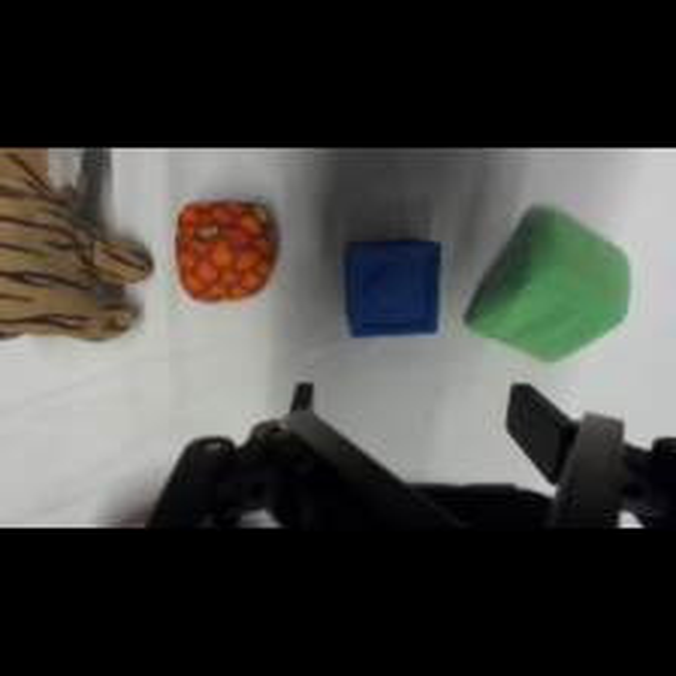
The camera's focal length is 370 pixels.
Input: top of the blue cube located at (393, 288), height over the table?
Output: roughly 4.8 cm
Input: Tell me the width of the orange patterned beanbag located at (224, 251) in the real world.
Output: roughly 5.6 cm
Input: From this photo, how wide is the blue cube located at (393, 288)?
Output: roughly 5.6 cm
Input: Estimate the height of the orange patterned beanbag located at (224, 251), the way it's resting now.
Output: roughly 5.5 cm
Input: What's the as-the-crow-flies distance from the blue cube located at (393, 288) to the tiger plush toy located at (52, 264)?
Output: roughly 19.4 cm
